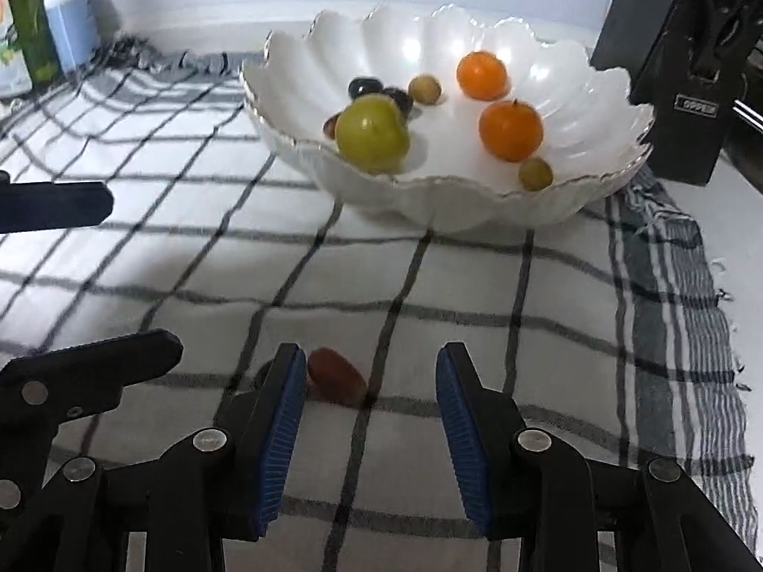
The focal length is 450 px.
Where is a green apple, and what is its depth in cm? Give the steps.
Pixel: (370, 131)
Edges: (335, 133), (408, 133)
Size in pixels = 408 − 335 = 73 px
Real size ≈ 4.5 cm
Distance from the camera = focal length × real size / size in pixels = 450 × 4.5 / 73 = 27.7 cm
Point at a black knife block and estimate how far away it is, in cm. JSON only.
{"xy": [658, 12], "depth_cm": 24.8}
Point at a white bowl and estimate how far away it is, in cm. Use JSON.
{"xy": [451, 187], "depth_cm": 19.0}
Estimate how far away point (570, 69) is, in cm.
33.8
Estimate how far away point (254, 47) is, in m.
0.47
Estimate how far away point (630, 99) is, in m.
0.30
